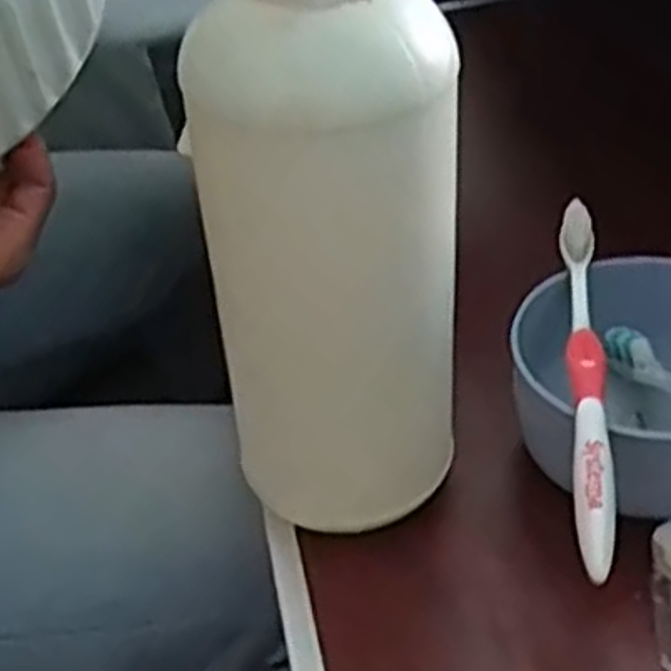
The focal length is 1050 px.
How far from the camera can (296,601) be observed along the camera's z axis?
0.39 m

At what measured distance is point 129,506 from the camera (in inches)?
19.87

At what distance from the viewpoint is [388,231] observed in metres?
0.34

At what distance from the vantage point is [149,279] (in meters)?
0.75

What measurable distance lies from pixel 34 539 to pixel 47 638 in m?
0.05

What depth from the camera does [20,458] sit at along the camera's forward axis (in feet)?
1.65

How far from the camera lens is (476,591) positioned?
390 mm

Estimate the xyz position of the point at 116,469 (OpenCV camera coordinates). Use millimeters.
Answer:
(-103, 63, 502)

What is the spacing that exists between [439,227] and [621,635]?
157 millimetres

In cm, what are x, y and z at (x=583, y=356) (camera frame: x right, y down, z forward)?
(9.1, 0.8, 38.0)

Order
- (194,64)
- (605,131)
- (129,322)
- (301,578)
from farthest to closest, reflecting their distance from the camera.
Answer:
(129,322), (605,131), (301,578), (194,64)

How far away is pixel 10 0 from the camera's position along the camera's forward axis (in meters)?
0.43

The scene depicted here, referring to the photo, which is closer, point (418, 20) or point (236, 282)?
point (418, 20)

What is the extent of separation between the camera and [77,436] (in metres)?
0.51

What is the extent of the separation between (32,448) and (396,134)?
27.9cm

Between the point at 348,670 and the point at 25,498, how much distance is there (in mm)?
199

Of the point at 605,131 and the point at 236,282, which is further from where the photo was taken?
the point at 605,131

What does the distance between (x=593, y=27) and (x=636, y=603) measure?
0.41 metres

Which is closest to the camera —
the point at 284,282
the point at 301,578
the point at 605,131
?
the point at 284,282

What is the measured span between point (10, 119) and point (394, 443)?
208 millimetres

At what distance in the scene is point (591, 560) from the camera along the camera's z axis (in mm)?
324

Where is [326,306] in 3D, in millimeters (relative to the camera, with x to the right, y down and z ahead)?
(-3, -10, 363)

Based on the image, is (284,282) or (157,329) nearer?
(284,282)
